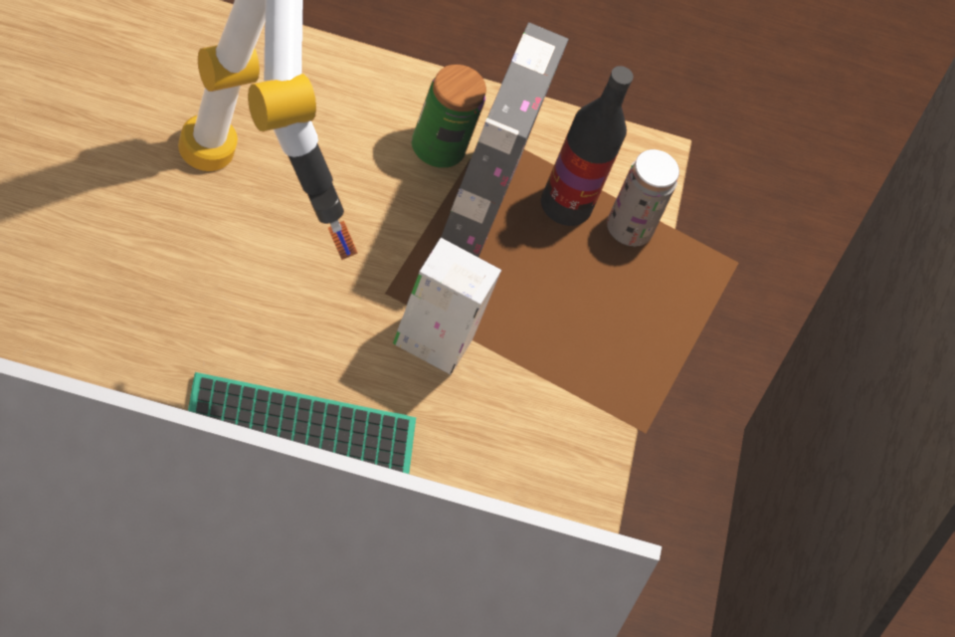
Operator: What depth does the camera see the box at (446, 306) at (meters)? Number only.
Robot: 4.22
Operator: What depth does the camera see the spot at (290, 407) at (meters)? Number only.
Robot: 4.22
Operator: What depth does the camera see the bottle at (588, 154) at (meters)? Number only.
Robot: 4.38
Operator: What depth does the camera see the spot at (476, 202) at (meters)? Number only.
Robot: 4.34
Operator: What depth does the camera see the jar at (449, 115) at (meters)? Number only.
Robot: 4.42
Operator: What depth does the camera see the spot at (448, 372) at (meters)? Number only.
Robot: 4.33
